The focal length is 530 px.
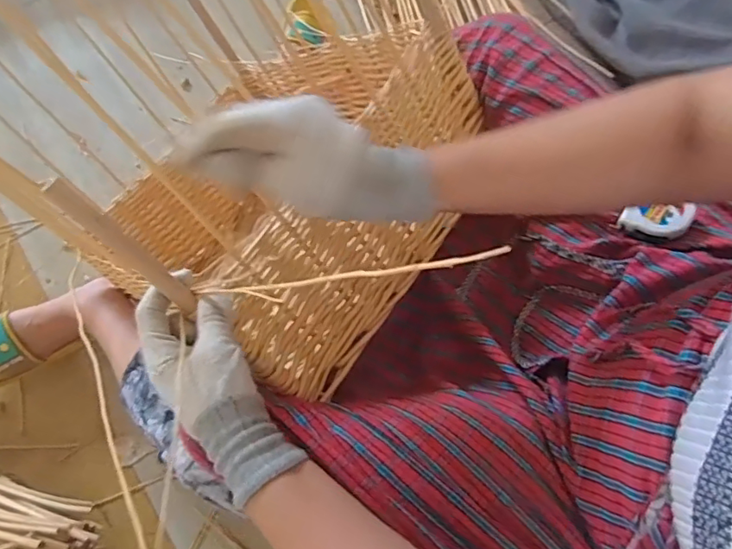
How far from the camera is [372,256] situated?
53.5 cm

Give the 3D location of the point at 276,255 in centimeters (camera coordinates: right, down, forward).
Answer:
(-7.9, -1.7, 45.7)

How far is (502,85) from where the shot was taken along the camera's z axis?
1.850ft

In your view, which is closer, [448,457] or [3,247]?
[448,457]

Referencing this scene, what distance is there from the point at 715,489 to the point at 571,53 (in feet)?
3.10

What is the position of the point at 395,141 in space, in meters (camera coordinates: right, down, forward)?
(0.028, -0.131, 0.525)

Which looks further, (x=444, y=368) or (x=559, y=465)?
(x=444, y=368)

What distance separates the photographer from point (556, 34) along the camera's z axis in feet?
3.45

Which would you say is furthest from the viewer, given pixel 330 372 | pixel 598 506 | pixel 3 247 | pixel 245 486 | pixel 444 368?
pixel 3 247

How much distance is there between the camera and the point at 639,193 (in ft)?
1.26

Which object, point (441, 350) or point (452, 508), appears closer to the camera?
point (452, 508)

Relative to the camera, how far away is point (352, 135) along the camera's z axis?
0.38 m

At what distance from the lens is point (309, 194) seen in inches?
14.13

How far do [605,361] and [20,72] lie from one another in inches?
38.96

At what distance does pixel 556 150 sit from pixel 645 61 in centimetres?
74.4

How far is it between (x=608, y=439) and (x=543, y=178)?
19.6 cm

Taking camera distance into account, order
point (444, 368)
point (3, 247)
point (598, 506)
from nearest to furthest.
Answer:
point (598, 506) < point (444, 368) < point (3, 247)

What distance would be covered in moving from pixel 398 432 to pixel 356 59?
1.442 ft

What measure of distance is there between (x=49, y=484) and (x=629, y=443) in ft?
2.27

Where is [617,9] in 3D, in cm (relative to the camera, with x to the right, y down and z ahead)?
(45.8, -48.5, 100.6)

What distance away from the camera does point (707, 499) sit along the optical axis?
0.822ft

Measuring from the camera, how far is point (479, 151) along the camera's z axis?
373 millimetres

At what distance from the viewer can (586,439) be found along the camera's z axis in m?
0.42
